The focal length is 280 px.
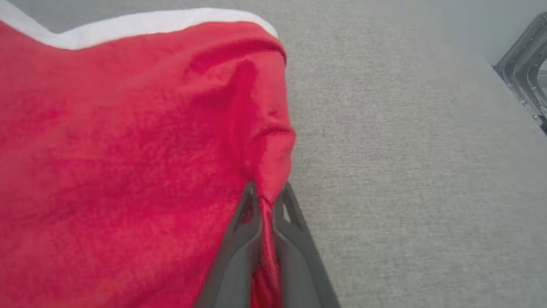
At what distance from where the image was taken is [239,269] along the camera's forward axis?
68 millimetres

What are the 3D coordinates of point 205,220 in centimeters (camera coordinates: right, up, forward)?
(-3.0, -2.9, 12.0)

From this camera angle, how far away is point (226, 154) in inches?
5.42

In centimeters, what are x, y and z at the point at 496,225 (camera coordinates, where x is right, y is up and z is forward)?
(10.7, -3.4, 13.3)

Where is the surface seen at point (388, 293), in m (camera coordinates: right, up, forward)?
(0.045, -0.056, 0.109)

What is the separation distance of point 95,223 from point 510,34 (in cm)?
91.2

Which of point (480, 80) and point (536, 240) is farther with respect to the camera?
point (480, 80)

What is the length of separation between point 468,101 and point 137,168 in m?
0.212

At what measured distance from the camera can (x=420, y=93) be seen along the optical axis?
188 millimetres

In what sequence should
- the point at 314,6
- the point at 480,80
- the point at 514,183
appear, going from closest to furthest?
the point at 514,183 → the point at 480,80 → the point at 314,6

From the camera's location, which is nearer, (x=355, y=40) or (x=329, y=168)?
(x=329, y=168)

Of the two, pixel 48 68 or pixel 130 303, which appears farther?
pixel 48 68

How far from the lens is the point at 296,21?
227 millimetres

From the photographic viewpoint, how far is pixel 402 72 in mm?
201

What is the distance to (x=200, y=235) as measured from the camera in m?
0.114

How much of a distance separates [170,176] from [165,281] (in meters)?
0.047

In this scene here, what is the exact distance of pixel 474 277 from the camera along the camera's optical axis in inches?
4.60

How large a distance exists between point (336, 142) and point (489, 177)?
8.5 centimetres

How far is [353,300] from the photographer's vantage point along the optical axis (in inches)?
4.17

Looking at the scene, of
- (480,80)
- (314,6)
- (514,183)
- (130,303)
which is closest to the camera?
(130,303)

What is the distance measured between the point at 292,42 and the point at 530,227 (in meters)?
0.178

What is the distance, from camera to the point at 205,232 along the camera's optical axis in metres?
0.114

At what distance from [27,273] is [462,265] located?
0.592 feet
